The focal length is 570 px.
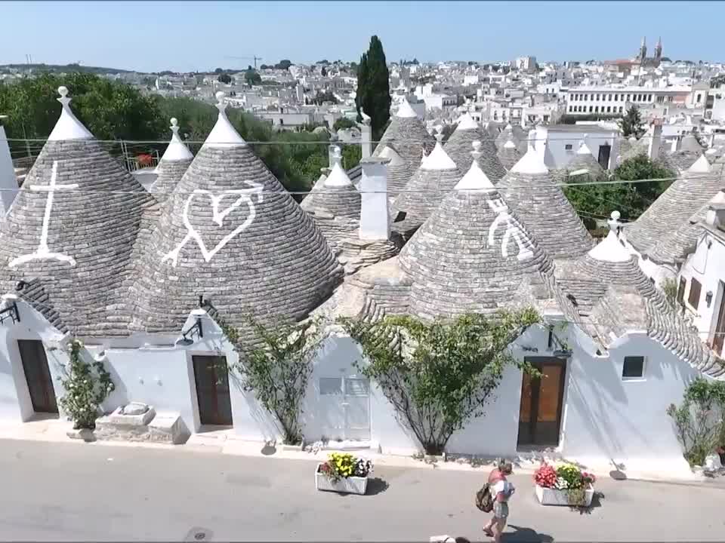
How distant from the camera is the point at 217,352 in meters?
10.3

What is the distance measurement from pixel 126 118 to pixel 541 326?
3140 cm

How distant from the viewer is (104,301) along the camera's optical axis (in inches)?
446

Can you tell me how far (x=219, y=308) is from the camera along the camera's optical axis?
35.0 feet

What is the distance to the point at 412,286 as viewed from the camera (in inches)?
453

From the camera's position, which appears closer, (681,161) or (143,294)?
(143,294)

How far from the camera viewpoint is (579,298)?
11.8m

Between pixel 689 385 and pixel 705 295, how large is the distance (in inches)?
231

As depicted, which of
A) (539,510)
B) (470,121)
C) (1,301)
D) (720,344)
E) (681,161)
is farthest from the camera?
(681,161)

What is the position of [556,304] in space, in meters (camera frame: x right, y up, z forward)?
(3.41, -0.57, 9.89)

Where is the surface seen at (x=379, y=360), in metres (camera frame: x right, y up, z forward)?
(0.29, -1.50, 9.61)

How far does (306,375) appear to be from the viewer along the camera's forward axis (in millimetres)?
10219

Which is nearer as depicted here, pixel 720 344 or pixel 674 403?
pixel 674 403

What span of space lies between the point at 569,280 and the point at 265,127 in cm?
3859

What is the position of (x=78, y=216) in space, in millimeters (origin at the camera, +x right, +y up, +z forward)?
(-5672, 1096, 11524)

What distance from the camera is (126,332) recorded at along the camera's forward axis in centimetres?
1094

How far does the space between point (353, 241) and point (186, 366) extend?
504 centimetres

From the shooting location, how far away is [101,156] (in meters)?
12.1

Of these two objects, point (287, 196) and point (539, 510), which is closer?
point (539, 510)

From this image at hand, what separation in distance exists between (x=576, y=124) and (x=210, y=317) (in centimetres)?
4893

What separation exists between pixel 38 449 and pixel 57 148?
587 cm

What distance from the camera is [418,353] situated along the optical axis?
9552mm

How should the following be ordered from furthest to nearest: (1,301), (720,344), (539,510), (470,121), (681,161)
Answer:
(681,161), (470,121), (720,344), (1,301), (539,510)
